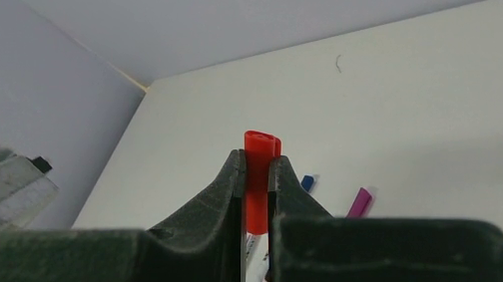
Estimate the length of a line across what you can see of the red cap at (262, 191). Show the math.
True size ≈ 3.8 cm
Endpoints: (262, 133), (262, 233)
Size in pixels = 233 - 133 = 100 px
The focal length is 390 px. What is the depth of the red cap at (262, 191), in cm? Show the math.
Depth = focal length * true size / size in pixels = 390 * 3.8 / 100 = 14.8 cm
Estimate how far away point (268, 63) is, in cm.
63.0
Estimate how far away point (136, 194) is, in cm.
63.6
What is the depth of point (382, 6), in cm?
50.7
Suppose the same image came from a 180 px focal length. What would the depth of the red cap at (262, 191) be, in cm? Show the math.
Depth = focal length * true size / size in pixels = 180 * 3.8 / 100 = 6.8 cm
